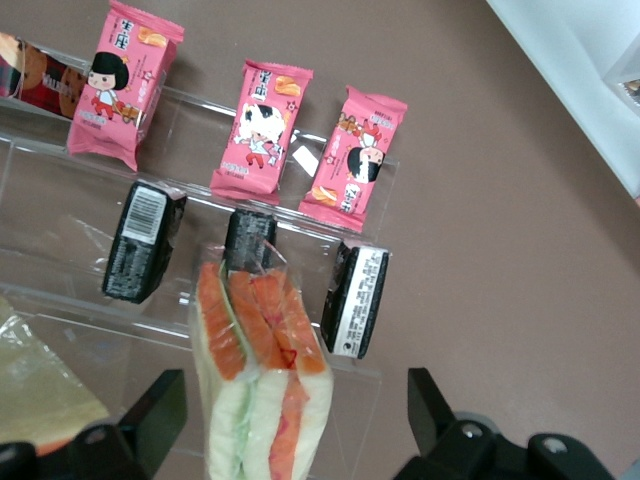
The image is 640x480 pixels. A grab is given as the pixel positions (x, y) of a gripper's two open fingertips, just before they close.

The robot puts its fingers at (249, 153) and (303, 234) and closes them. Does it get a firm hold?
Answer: No

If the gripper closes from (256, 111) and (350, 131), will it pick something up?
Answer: No

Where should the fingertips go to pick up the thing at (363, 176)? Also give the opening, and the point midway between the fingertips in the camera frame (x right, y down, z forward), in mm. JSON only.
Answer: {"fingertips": [[311, 145], [384, 173]], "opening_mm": 71, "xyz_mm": [22, -73, 350]}

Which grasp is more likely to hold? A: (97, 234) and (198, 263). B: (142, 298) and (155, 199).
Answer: A

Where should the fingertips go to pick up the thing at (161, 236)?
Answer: [[113, 229], [188, 250]]

